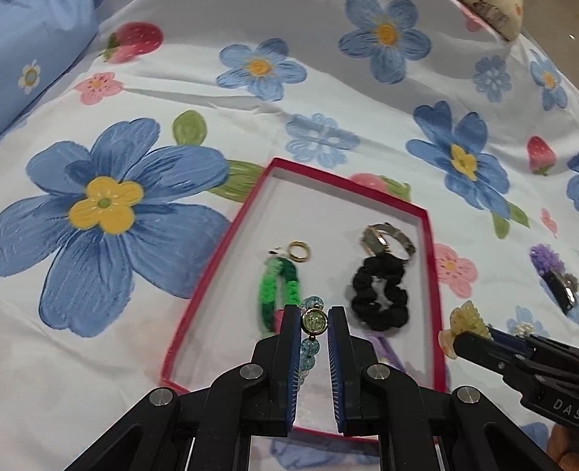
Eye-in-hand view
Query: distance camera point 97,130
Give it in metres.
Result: 0.311
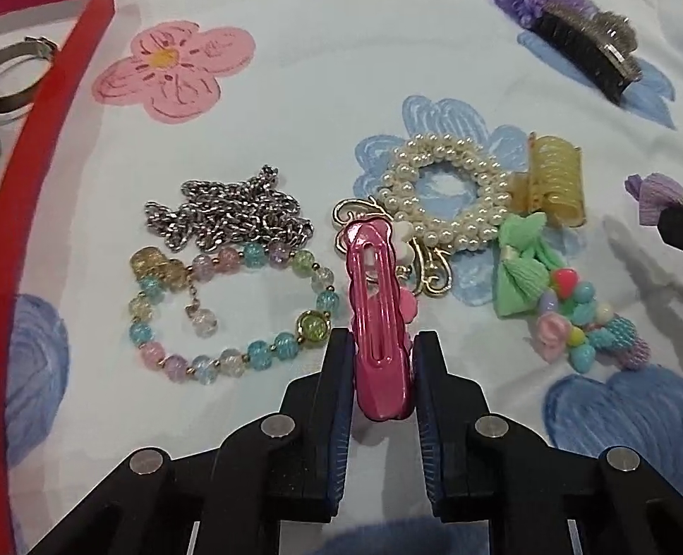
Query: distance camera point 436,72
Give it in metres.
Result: 0.211
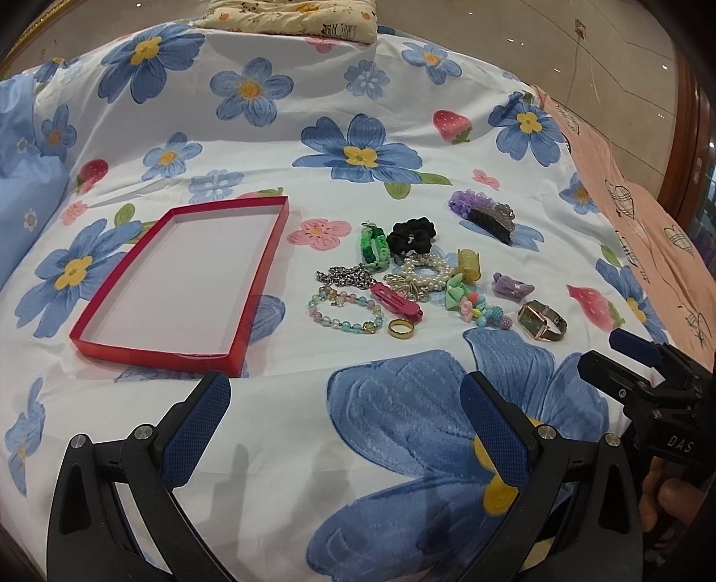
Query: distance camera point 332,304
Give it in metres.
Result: 0.260
